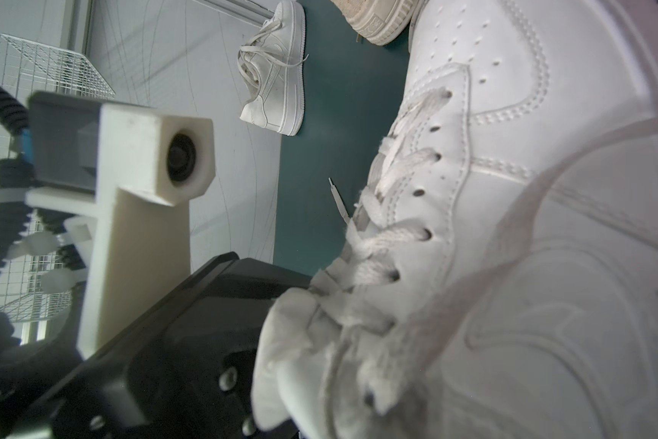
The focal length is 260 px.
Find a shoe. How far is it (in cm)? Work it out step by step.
Position in the image: (272, 54)
Edge pixels: (270, 129), (271, 18)
Apparent size = sqrt((271 - 270)^2 + (129 - 18)^2) = 111 px
Physical size: about 19.5 cm
Depth = focal length * physical size / apparent size = 260 * 19.5 / 111 = 45.7 cm
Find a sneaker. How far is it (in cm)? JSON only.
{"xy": [376, 6], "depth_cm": 23.2}
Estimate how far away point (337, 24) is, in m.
0.38
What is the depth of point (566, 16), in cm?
8.3
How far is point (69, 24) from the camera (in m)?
0.47
